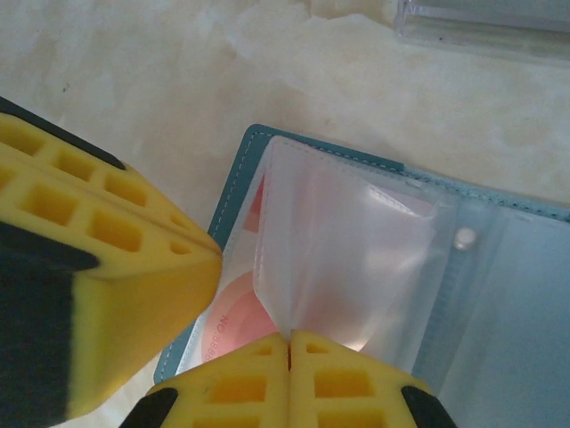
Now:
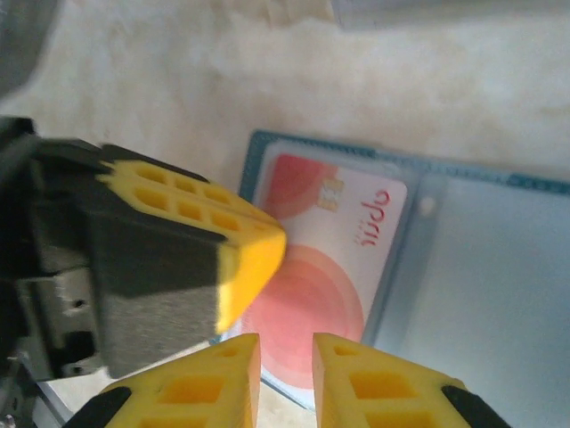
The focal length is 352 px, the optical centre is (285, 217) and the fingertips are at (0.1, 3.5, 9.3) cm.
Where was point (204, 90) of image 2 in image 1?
[209, 65]
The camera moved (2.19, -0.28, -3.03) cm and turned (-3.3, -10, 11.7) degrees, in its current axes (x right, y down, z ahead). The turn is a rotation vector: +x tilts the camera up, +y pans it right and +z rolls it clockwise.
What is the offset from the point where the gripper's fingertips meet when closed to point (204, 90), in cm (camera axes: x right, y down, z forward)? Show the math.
In image 1: (209, 65)
Lens distortion: small
Without the rotation = (209, 65) rotated by (3.3, 10, -11.7) degrees = (239, 58)
Disparity in x = 239 - 204 = 35 px
Pixels from centre = 239 - 285 = -46 px
Depth = (focal length * move right - pixels from centre * move ahead) / disparity = (352 * 2.19 - (-46) * (-3.03)) / 35 = (770.88 - 139.38) / 35 = 631.5 / 35 = 18.0 cm
Right of the camera = (x - centre x) * depth / focal length = (204 - 285) * 18.0 / 352 = -4.1 cm
Down from the camera = (y - centre y) * depth / focal length = (90 - 217) * 18.0 / 352 = -6.5 cm
From the fingertips = (right, down, depth) - fingertips = (-4.1, -6.5, 18.0) - (0.1, 3.5, 9.3) = (-4.2, -10.0, 8.7) cm
Between the fingers? no
